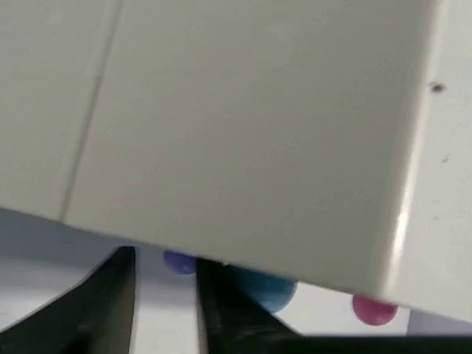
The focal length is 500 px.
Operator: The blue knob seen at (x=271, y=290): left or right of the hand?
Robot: Right, judging by the image.
